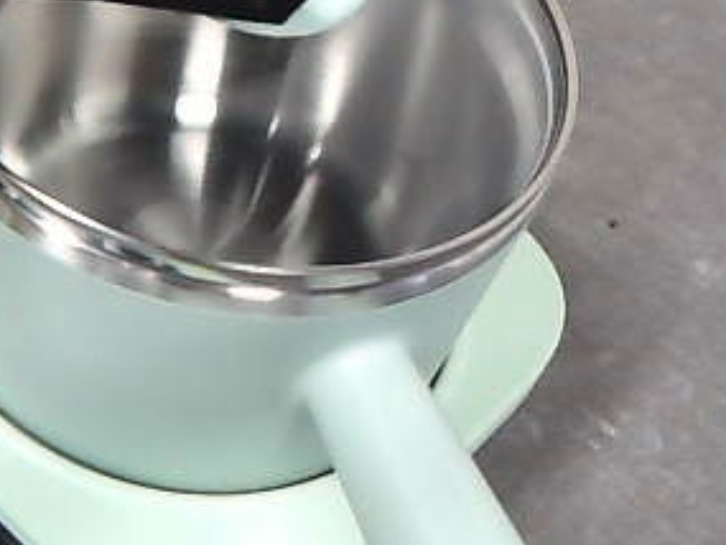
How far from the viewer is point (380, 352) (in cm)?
24.6

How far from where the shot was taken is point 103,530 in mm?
276

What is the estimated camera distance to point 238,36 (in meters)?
0.312

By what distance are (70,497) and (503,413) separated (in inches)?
5.01

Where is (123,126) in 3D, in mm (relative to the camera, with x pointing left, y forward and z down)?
(66, 316, -40)

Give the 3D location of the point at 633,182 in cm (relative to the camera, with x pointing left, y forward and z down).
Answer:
(-11.1, 48.8, -3.7)

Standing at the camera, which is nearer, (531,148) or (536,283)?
(531,148)

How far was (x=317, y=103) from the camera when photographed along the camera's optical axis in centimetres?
31.9

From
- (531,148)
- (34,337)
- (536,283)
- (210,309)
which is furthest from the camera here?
(536,283)

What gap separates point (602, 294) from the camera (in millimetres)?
444

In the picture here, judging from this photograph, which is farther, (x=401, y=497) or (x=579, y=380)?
(x=579, y=380)

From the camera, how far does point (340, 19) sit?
0.818ft

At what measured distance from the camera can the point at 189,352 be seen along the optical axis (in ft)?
0.778

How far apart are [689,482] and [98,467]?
21.2 cm

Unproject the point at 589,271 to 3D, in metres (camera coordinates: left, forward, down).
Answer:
(-0.087, 0.450, 0.000)

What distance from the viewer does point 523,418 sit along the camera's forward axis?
1.306ft

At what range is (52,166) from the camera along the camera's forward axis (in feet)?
1.001

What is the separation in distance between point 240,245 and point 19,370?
0.076 metres

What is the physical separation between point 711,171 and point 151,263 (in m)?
0.343

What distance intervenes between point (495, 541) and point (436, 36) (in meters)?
0.142

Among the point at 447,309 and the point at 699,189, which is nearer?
the point at 447,309

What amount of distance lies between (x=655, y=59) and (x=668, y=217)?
99mm

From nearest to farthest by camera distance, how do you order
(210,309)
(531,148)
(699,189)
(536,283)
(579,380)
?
(210,309) → (531,148) → (536,283) → (579,380) → (699,189)
